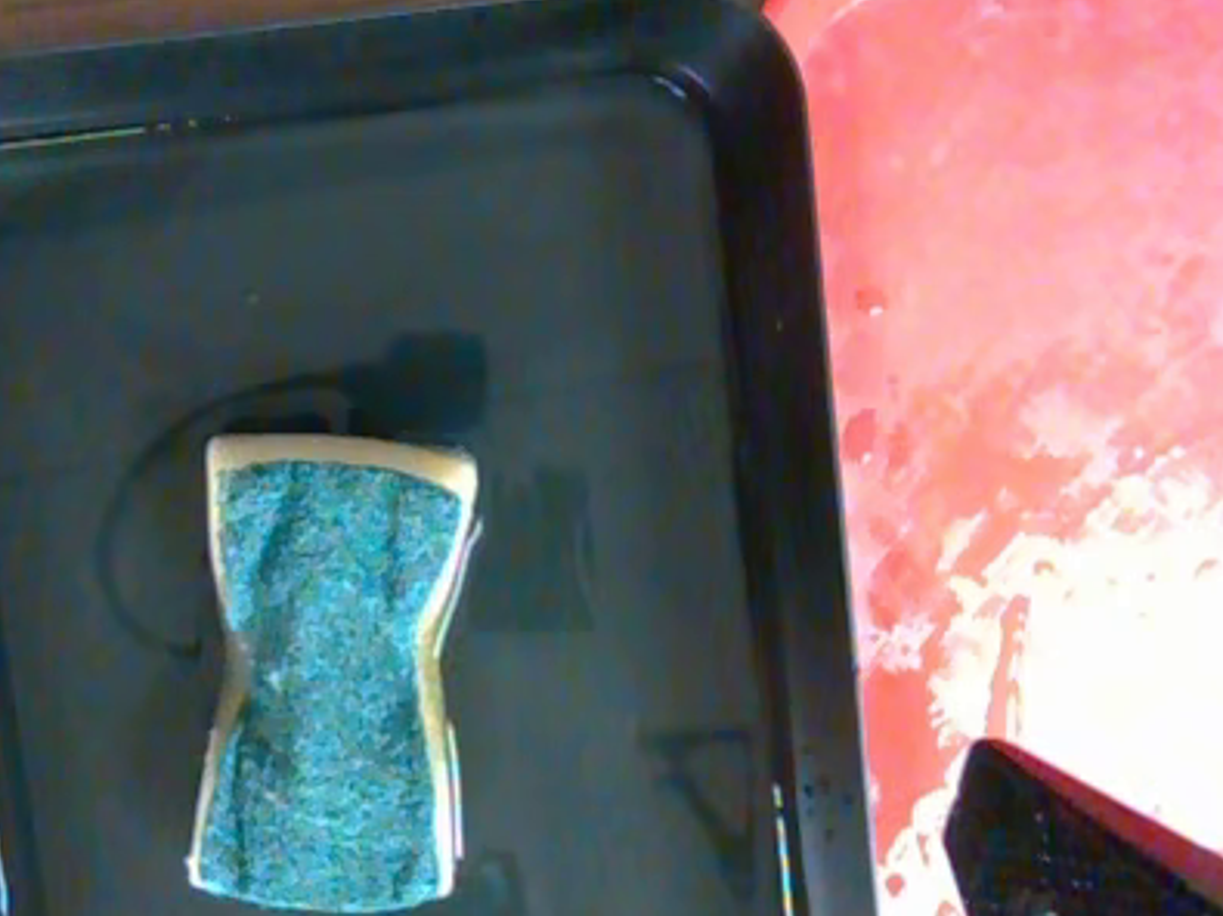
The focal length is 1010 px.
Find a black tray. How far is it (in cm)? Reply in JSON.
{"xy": [422, 227], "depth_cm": 22.0}
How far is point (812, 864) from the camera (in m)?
0.221
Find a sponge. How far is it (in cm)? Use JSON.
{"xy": [342, 512], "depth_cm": 19.6}
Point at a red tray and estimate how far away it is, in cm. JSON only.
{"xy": [1131, 69], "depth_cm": 22.7}
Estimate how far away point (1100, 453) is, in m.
0.233
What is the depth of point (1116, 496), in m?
0.233
